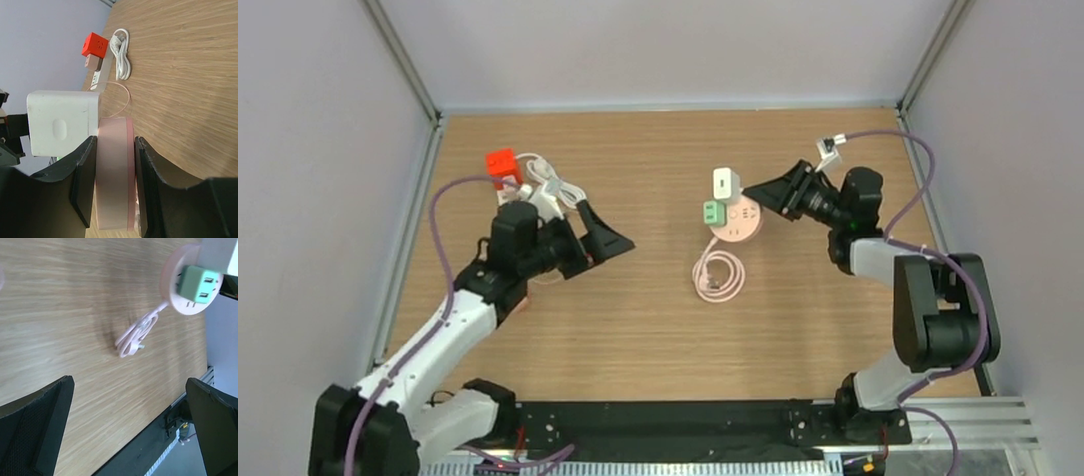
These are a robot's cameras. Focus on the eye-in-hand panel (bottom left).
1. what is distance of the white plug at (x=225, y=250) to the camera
0.217 m
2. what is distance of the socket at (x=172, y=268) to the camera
0.254 m
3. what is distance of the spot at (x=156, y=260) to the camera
0.457 m
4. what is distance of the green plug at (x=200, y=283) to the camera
0.230 m
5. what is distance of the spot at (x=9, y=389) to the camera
0.242 m
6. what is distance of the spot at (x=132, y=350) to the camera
0.337 m
